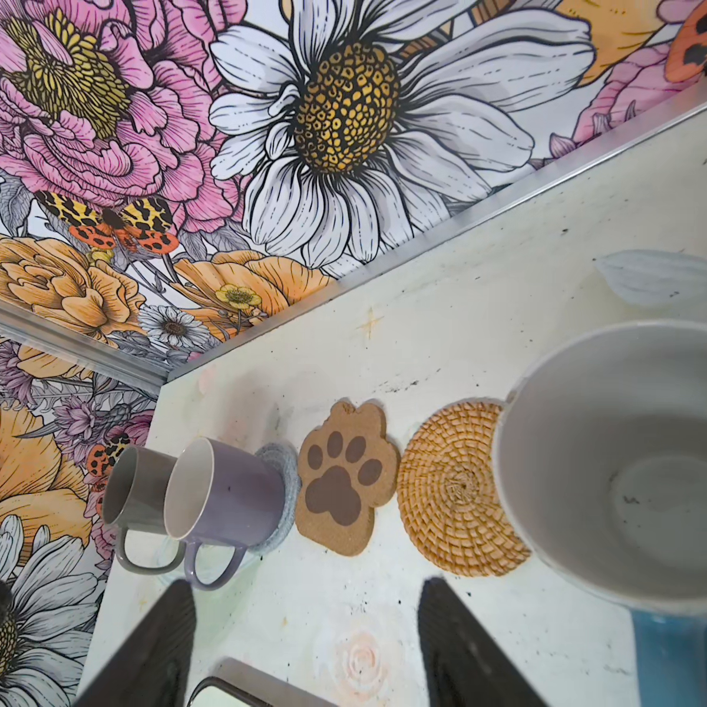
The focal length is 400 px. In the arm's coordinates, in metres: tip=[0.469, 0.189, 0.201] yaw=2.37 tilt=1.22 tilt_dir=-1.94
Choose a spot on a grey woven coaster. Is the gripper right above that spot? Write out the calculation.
Grey woven coaster: pixel (289, 489)
Going straight down, the gripper lands at: (570, 624)
Error right in the image ≈ -0.214 m
Error up in the image ≈ 0.115 m
Image right, in the arm's axes = (cos(yaw), sin(yaw)) = (cos(2.37), sin(2.37)) = (-0.717, 0.697)
Image up, in the arm's axes = (-sin(yaw), cos(yaw)) = (-0.697, -0.717)
Move = error right · image right + error up · image up = -0.214 · (-0.717, 0.697) + 0.115 · (-0.697, -0.717) = (0.073, -0.232) m
Target = tip + move = (0.469, 0.189) + (0.073, -0.232) = (0.542, -0.043) m
Distance to move = √(0.073² + (-0.232)²) = 0.243 m
Lined up (within 0.02 m)? 0.243 ≥ 0.02, so no
